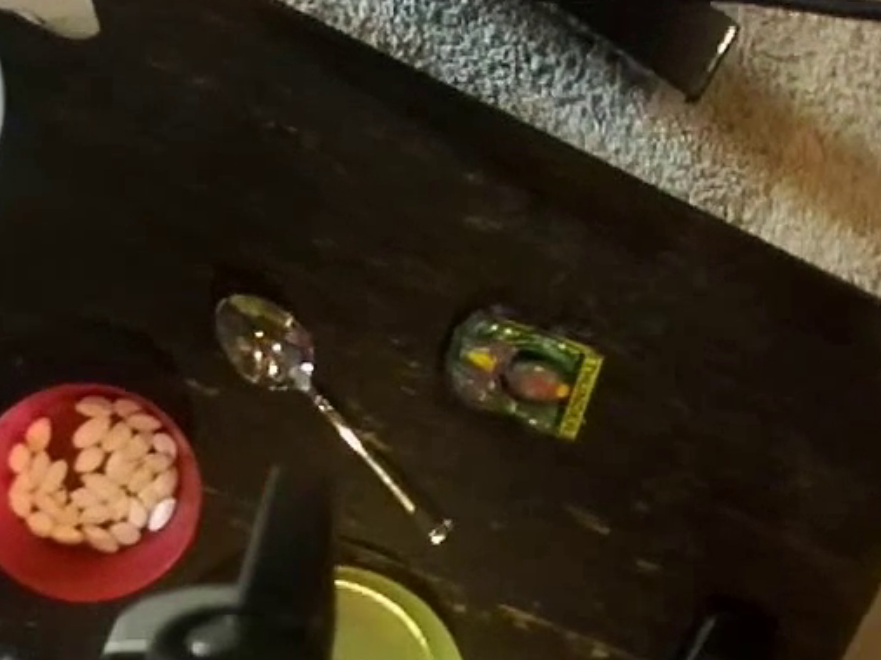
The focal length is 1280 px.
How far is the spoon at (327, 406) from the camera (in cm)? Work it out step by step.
Physical span ~ 18.9 cm
Endpoints: (223, 301), (449, 528)
Span in the image = sqrt((449 - 223)**2 + (528 - 301)**2) = 320 px
Distance from the camera = focal length * physical span / span in the image = 1280 * 18.9 / 320 = 75.6 cm
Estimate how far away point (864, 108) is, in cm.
118.5
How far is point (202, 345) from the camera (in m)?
0.72
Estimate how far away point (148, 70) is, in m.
0.70
